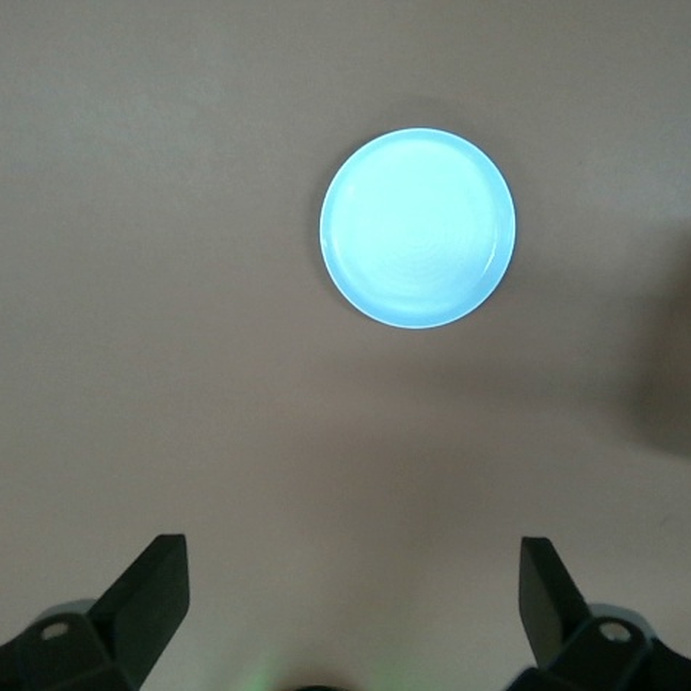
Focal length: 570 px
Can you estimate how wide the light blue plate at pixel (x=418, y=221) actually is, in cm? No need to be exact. about 19 centimetres
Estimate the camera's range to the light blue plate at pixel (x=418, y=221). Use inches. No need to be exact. about 21 inches
